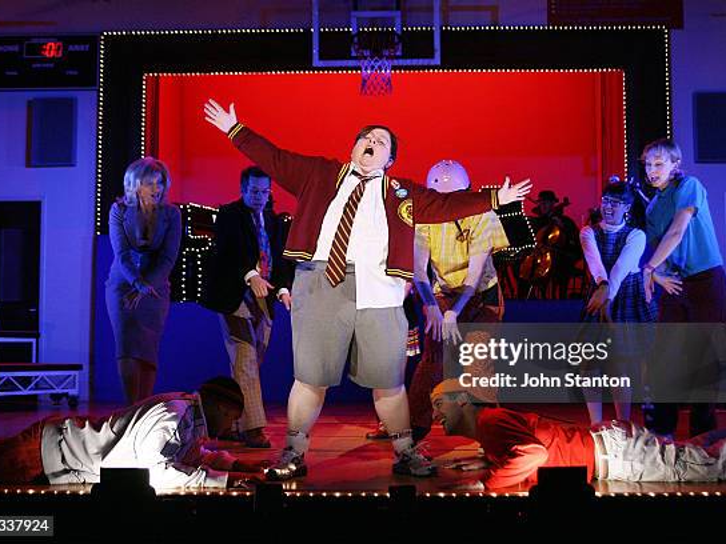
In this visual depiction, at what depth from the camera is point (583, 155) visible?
11694 millimetres

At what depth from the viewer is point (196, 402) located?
348 centimetres

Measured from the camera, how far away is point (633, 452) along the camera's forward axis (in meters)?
3.47

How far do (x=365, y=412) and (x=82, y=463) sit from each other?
11.5 feet

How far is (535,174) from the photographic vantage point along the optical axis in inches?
462

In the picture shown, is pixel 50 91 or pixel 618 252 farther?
pixel 50 91

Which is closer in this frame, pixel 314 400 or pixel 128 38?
pixel 314 400

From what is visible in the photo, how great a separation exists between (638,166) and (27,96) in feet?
20.0

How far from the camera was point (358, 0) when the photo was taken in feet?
27.4

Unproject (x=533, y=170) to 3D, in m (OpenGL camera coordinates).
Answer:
(2.40, 1.44, -11.77)

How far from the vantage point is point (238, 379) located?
186 inches

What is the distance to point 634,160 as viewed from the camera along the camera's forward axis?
308 inches

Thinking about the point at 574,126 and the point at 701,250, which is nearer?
the point at 701,250

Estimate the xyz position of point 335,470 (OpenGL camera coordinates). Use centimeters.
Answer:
(-12, -90, -380)

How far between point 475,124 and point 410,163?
1.09 metres

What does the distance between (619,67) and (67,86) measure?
215 inches

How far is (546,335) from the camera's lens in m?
7.60

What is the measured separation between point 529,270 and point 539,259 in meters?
0.16

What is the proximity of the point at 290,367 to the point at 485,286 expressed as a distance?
3.63 meters

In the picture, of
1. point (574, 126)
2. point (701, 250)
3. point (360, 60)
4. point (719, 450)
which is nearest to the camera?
point (719, 450)

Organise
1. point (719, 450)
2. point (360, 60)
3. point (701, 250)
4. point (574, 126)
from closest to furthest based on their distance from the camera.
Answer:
1. point (719, 450)
2. point (701, 250)
3. point (360, 60)
4. point (574, 126)

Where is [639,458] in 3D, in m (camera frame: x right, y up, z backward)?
(1.15, -0.77, -3.46)

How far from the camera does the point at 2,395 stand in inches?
295
